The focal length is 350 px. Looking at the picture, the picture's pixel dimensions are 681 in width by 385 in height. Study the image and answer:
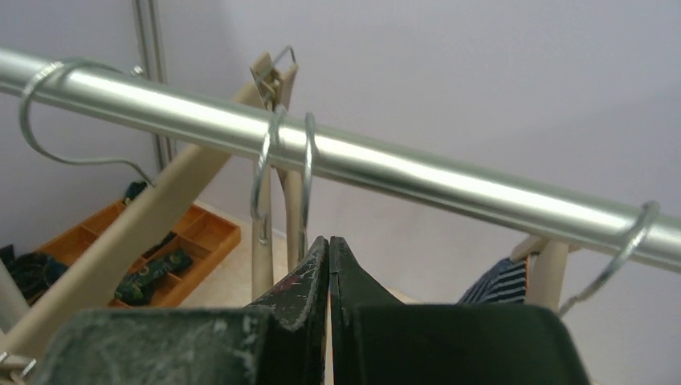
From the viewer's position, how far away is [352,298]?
0.267ft

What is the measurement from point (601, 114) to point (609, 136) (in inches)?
1.40

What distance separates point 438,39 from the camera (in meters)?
0.487

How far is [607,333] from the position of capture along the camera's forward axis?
623 mm

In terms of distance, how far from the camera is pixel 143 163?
2.566 ft

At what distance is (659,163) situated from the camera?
18.04 inches

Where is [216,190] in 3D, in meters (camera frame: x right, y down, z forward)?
(-0.300, -0.011, 0.836)

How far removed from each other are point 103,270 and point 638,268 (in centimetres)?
69.9

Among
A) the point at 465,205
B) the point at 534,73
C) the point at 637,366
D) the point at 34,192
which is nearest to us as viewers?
the point at 465,205

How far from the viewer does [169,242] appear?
68.3 cm

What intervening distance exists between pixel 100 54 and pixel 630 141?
32.68 inches

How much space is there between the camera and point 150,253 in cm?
66.0

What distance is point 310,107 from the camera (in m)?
0.622

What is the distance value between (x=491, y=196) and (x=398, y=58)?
1.479 ft

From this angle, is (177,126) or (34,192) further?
(34,192)

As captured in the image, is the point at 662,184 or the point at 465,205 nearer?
the point at 465,205

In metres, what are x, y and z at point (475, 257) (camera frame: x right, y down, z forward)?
(0.252, 0.117, 0.651)

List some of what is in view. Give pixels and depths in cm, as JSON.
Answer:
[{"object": "silver metal rail", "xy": [418, 179], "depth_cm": 12.4}]
